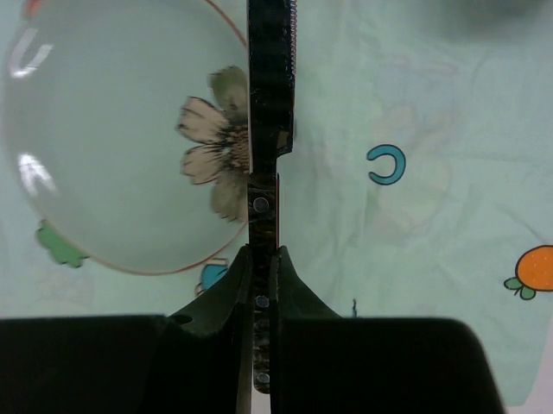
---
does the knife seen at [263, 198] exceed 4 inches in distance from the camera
yes

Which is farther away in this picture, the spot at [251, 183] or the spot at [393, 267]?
the spot at [393, 267]

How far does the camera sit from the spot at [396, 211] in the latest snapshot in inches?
~8.9 inches

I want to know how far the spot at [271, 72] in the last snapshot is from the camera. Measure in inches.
~4.7 inches

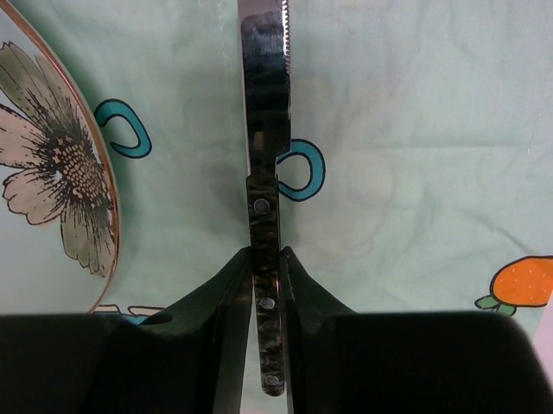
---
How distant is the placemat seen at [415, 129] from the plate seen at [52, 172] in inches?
~6.1 inches

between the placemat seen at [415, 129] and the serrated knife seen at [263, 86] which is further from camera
the placemat

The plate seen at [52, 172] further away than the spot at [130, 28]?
yes

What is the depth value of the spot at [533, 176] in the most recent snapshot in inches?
~5.4 inches

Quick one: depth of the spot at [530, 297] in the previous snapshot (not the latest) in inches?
~8.8 inches

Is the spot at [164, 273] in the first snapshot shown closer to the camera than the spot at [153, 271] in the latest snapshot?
no

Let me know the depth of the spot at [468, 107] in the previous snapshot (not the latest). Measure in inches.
~8.0 inches

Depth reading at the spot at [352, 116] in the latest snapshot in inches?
~5.2 inches

